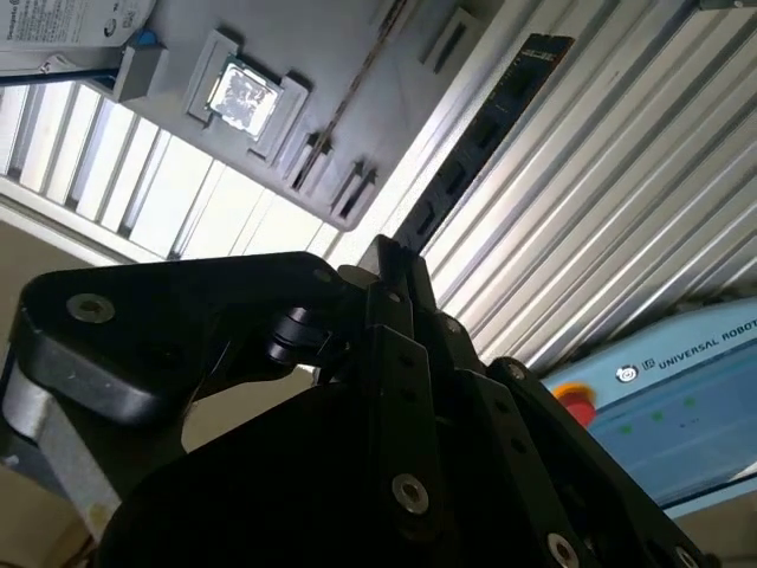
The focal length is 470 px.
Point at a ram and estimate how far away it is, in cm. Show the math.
Location: (478, 135)
Endpoints: (404, 244), (553, 35)
Apparent size = √((553 − 404)² + (244 − 35)²) = 257 px
Physical size ≈ 7.5 cm
Distance = focal length × physical size ÷ apparent size = 470 × 7.5 ÷ 257 = 13.7 cm
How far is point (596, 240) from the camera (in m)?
0.35
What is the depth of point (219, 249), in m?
0.35
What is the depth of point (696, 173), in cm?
32.6
